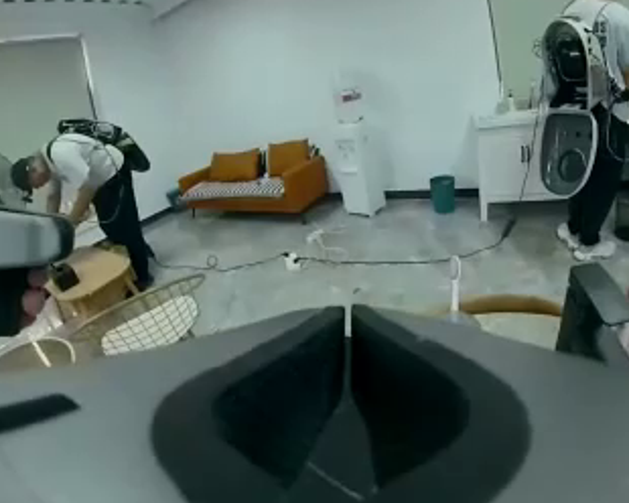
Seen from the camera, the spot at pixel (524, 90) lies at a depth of 1.89 m.
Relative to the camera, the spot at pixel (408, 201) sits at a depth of 2.76 m.
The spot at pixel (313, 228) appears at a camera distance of 2.75 m.
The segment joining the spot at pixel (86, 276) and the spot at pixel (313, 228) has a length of 1.76 m.
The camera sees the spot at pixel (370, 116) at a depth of 2.57 m.
